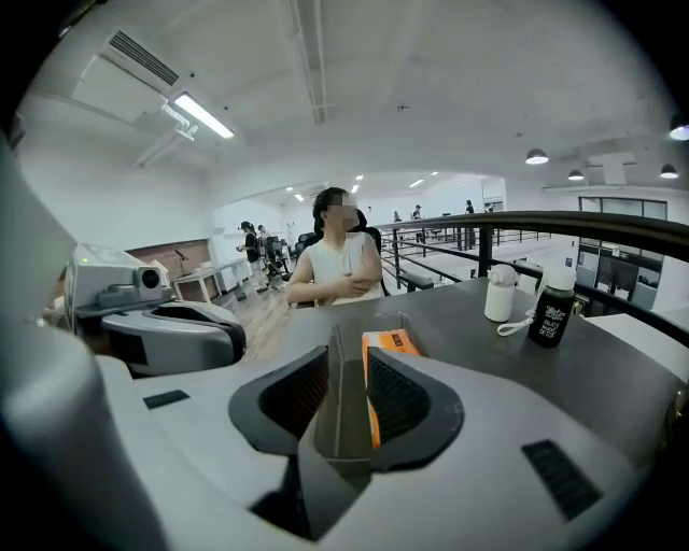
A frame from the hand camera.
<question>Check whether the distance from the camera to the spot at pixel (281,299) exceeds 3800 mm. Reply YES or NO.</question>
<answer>NO.</answer>
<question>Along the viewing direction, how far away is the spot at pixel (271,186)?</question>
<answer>Approximately 304.3 cm.</answer>
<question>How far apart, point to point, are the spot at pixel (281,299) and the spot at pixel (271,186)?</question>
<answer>Approximately 235.2 cm.</answer>
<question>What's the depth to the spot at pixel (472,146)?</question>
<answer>Approximately 261.9 cm.</answer>
